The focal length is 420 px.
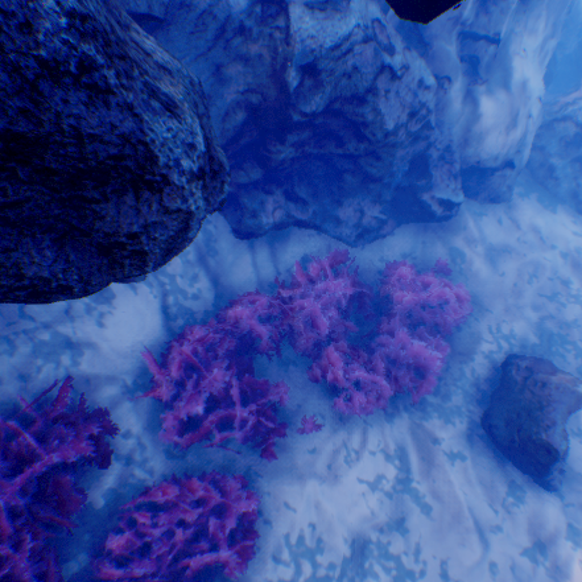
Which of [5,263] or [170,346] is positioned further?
[170,346]

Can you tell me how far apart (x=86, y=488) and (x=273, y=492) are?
2281 mm

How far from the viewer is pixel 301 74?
17.6ft

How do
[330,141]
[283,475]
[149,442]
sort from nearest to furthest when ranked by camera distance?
[149,442], [283,475], [330,141]

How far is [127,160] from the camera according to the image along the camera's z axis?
2.49 metres

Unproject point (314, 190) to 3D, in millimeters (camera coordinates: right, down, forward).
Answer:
(495, -1877, 8067)

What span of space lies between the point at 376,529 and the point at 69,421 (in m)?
4.33

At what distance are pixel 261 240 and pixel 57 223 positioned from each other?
5209 mm

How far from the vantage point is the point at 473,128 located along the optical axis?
7969 millimetres

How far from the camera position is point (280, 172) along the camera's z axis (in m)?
7.43

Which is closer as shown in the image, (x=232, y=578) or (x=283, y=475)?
(x=232, y=578)

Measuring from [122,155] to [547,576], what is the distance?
7852mm

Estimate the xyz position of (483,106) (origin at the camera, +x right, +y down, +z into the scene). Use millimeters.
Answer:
(3774, -3584, 7979)

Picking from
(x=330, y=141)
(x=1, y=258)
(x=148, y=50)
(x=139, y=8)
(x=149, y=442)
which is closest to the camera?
(x=1, y=258)

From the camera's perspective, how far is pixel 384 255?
8360 mm

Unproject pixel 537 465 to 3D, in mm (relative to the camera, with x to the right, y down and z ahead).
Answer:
(3765, 2657, 5904)

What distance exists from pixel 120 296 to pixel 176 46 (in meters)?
3.23

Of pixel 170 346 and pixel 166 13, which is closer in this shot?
pixel 166 13

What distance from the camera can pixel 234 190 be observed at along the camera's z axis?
7.11 meters

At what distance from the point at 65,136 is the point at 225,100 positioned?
3.74 meters

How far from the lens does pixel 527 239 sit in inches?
355

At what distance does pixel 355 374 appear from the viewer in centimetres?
651

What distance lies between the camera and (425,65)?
265 inches
